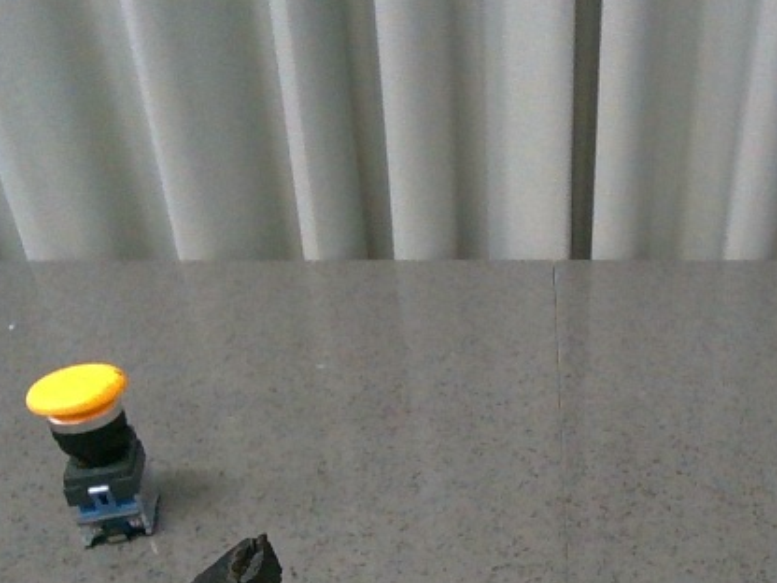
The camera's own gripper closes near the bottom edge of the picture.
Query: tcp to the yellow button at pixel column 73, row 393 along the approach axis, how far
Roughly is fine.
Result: About 192 mm along the axis.
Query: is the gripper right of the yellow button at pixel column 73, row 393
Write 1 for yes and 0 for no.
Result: 1
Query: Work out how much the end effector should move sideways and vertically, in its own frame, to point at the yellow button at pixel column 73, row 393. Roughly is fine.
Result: You'd move 186 mm left and 88 mm down.
